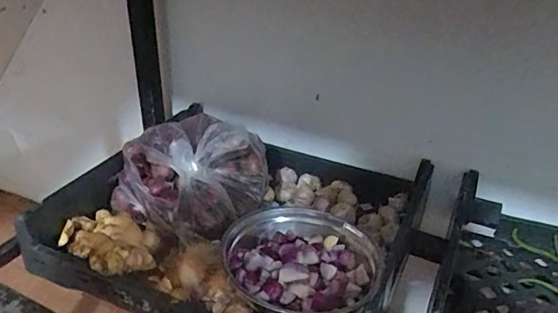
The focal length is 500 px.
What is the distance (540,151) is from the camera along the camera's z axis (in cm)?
83.1

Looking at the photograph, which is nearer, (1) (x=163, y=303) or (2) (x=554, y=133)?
(1) (x=163, y=303)

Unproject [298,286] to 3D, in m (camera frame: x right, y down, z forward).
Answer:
(0.027, 0.177, 0.674)

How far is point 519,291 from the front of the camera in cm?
83.4

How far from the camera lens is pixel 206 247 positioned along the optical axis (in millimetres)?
777

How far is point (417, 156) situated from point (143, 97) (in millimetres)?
621

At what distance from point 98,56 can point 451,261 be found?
895 mm

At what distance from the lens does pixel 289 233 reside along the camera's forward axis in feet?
2.572

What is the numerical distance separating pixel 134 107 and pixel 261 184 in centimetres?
45.8

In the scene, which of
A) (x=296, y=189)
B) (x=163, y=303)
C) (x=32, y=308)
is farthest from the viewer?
(x=296, y=189)

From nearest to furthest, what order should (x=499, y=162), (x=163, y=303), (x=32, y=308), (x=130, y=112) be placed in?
1. (x=163, y=303)
2. (x=32, y=308)
3. (x=499, y=162)
4. (x=130, y=112)

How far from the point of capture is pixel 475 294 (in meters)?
0.800

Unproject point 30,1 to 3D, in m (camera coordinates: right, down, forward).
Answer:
(-0.564, -0.351, 1.124)

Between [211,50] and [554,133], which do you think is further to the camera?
[211,50]

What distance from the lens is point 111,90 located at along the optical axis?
1.206m

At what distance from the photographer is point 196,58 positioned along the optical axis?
1.138 meters

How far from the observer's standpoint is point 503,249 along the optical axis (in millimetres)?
916

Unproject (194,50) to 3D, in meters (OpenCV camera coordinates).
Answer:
(-0.193, -0.241, 1.129)

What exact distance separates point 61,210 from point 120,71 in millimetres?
415

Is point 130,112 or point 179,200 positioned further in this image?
point 130,112

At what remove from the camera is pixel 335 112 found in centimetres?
110.5

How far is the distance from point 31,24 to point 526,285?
1273mm

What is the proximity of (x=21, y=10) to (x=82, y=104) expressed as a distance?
27.4 centimetres
